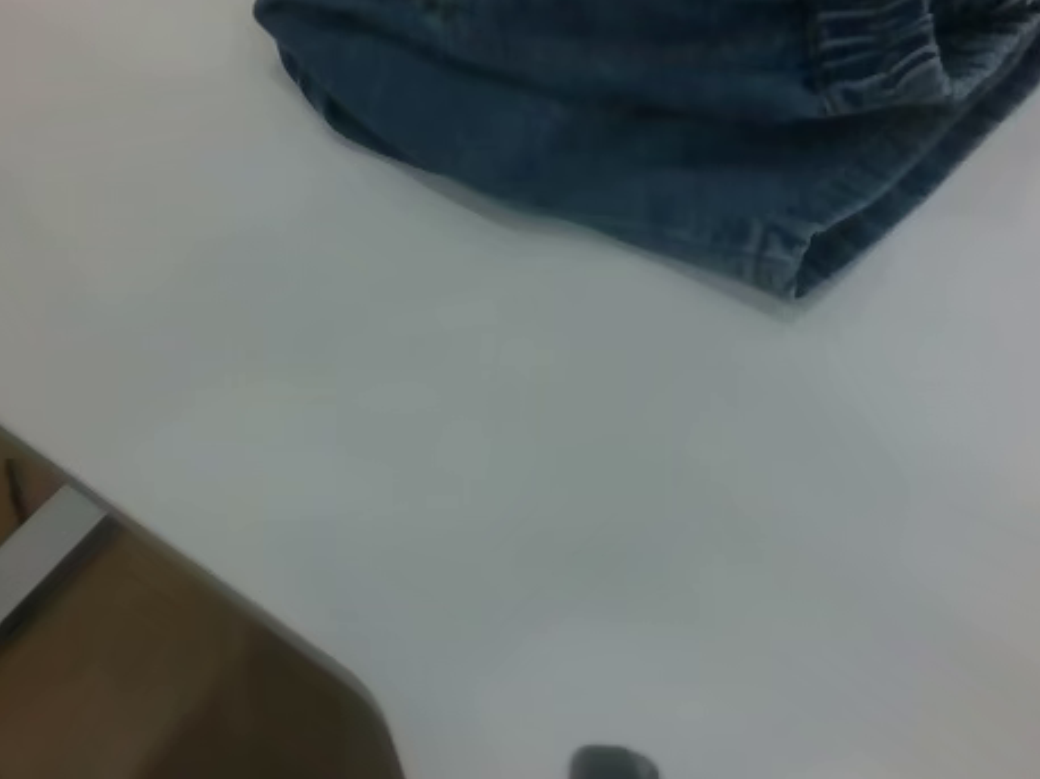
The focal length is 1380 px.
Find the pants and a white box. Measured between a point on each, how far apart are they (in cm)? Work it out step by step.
Pants: pixel (664, 76), depth ~ 51.1 cm
White box: pixel (28, 568), depth ~ 142.0 cm
Gap across the image ~ 57.8 cm
Depth gap = 142.0 - 51.1 = 90.9 cm
Straight-line distance = sqrt(gap across the image**2 + depth gap**2) = sqrt(57.8**2 + 90.9**2) = 107.7 cm
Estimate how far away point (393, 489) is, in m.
0.478
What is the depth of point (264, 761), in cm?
133.1
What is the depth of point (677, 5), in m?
0.503
